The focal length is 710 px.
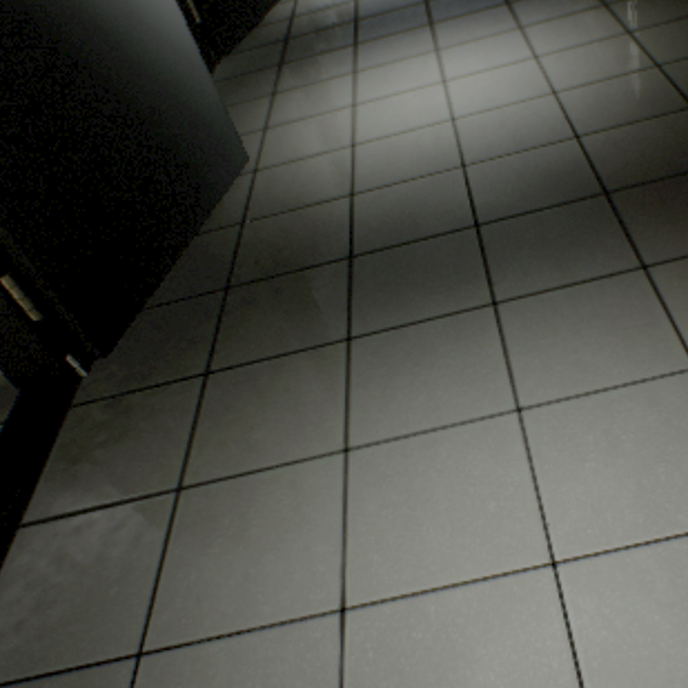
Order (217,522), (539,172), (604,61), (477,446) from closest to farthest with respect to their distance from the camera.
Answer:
(477,446)
(217,522)
(539,172)
(604,61)

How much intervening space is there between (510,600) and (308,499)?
647 mm

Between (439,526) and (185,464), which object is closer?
(439,526)

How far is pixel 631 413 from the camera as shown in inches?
69.9

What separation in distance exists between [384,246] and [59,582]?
1562 mm

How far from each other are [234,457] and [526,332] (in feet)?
3.12

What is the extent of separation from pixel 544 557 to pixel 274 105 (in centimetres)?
342

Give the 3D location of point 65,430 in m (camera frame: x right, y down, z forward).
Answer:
(-0.89, 0.30, 2.55)

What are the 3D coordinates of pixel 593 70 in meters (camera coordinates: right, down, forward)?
(1.24, -1.34, 3.42)

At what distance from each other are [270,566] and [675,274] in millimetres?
1481

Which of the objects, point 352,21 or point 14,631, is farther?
point 352,21

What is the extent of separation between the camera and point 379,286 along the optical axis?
260 cm

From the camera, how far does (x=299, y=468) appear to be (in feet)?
6.72

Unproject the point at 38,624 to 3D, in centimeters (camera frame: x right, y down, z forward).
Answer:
(-76, 72, 195)

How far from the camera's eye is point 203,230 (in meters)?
3.38

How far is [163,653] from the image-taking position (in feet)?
5.72

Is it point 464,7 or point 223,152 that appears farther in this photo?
point 464,7

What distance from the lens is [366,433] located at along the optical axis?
2.06 meters

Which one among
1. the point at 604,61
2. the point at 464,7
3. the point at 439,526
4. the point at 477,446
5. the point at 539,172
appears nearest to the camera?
the point at 439,526

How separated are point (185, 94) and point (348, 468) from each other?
6.71 ft

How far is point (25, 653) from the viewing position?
1.89m

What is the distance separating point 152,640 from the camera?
5.85ft

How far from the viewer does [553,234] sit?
2.49 meters
